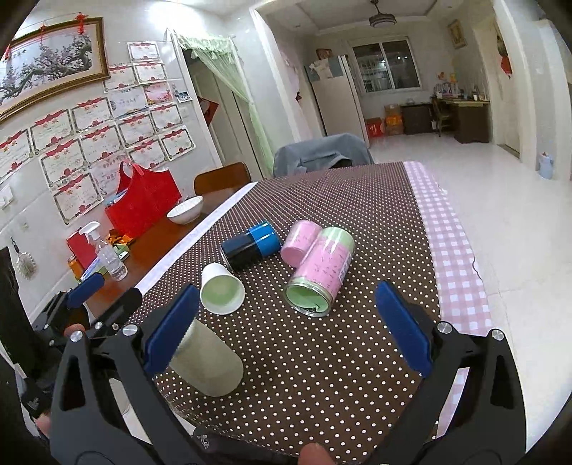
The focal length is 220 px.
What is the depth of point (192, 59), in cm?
162.6
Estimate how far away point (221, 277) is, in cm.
33.5
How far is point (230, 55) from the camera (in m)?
1.926
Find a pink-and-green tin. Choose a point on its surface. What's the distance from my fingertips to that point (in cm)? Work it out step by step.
Where the fingertips would meet: pixel (288, 284), depth ~ 12.9 cm
Pink-and-green tin: pixel (320, 272), depth ~ 27.7 cm
Forward = object depth - fingertip depth = 27.7 - 12.9 = 14.8 cm
Right of the fingertips ~ 4.2 cm
Down from the fingertips ~ 2.6 cm
Straight-line distance = sqrt(forward**2 + right**2 + down**2) = sqrt(14.8**2 + 4.2**2 + 2.6**2) = 15.6 cm
